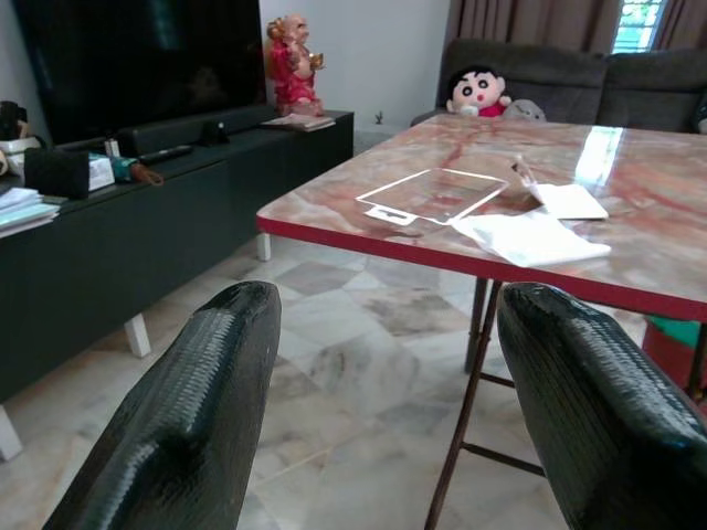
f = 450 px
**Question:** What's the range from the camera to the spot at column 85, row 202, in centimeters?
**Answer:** Maybe 97.5 cm.

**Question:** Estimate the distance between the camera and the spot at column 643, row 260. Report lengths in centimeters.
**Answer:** 40.3 cm or so.

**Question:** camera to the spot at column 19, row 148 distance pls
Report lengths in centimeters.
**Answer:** Approximately 112.3 cm.

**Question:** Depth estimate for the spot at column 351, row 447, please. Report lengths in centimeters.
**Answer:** Estimated at 106.9 cm.

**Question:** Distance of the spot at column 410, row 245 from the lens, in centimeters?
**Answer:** About 42.0 cm from the camera.

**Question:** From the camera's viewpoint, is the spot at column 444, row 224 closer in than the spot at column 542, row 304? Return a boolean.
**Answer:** false

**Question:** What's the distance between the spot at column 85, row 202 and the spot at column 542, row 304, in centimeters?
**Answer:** It comes to 109.6 cm.

